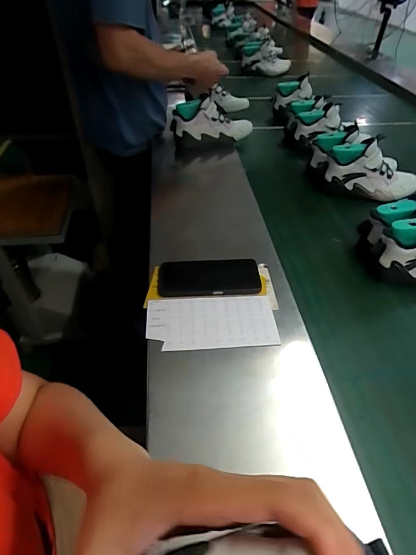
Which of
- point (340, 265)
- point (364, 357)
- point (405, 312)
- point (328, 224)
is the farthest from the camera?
point (328, 224)

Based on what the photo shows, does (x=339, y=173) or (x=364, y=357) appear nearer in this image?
(x=364, y=357)

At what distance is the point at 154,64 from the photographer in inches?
33.98

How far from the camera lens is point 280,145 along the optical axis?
3.640ft

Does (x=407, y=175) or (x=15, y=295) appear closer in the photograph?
(x=407, y=175)

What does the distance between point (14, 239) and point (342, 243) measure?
2.988 ft

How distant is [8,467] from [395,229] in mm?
625

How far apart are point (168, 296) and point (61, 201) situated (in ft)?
2.552

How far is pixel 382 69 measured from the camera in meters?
2.084

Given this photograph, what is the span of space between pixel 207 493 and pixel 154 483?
3.1cm

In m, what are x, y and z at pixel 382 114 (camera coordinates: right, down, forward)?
(0.715, -0.668, 1.402)

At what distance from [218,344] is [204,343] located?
20 millimetres

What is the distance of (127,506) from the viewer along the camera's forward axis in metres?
0.171

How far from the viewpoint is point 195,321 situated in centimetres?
52.4

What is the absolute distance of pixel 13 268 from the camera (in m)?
1.161

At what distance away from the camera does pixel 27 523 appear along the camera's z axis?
32.4cm

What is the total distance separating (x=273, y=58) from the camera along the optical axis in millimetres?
1614

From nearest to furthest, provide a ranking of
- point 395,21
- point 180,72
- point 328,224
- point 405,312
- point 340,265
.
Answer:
point 405,312, point 340,265, point 328,224, point 180,72, point 395,21

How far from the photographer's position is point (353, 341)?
1.754 feet

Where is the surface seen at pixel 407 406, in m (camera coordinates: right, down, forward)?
(0.266, 0.172, 0.459)

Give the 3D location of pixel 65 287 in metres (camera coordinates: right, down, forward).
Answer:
(-0.591, 0.042, 1.420)

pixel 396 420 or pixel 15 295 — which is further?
pixel 15 295

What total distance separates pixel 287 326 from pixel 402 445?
20.5 centimetres
